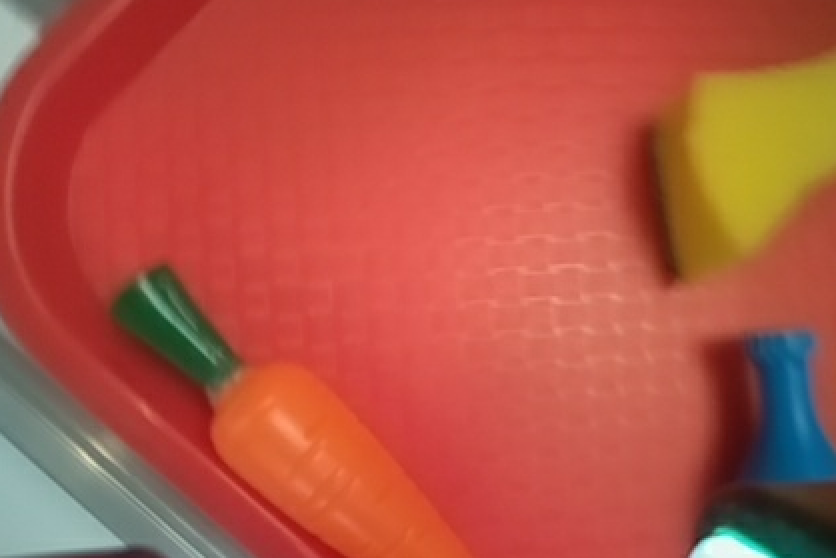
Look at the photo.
Q: For a robot that picked up the carrot, which way would it carry it to reach the dark green stem cap at column 157, row 311, left or right in the frame?
A: left
Q: For the carrot to reach the dark green stem cap at column 157, row 311, which vertical direction in the image does it need to move?
A: up
